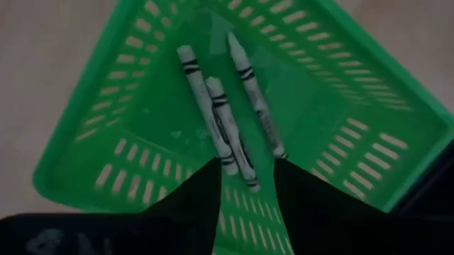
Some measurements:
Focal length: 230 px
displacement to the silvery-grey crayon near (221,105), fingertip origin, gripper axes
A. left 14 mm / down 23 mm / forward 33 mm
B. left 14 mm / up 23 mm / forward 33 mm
B
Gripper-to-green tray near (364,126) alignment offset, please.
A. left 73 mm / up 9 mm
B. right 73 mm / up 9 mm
B
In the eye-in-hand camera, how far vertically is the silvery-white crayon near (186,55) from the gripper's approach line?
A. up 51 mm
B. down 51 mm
A
